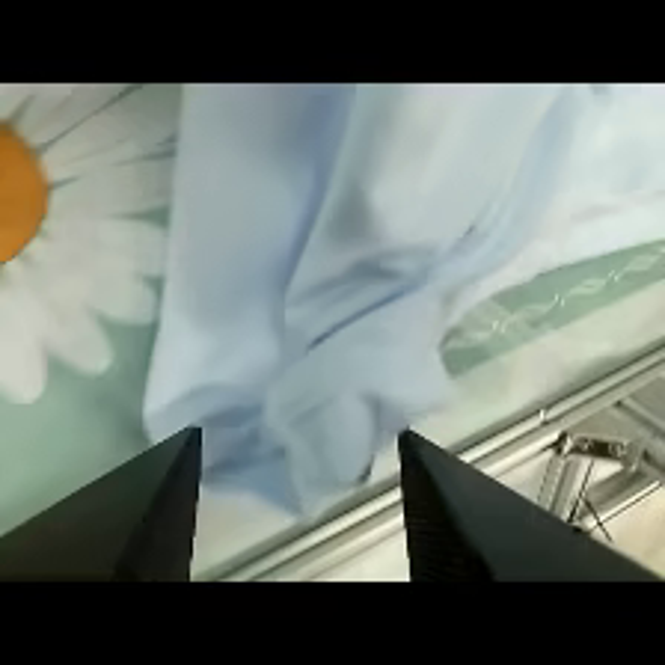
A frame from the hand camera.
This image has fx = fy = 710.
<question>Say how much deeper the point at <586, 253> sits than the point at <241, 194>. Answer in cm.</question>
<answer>12.1 centimetres</answer>
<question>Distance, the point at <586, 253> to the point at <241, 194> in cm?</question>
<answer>18.9 centimetres</answer>
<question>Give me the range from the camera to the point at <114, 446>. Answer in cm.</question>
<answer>23.4 centimetres</answer>
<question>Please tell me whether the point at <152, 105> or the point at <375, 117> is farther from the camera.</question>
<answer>the point at <375, 117></answer>
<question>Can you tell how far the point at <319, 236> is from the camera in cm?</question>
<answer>22.9 centimetres</answer>
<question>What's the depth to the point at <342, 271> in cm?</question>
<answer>24.5 centimetres</answer>
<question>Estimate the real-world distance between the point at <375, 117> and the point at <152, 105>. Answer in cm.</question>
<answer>7.0 centimetres</answer>
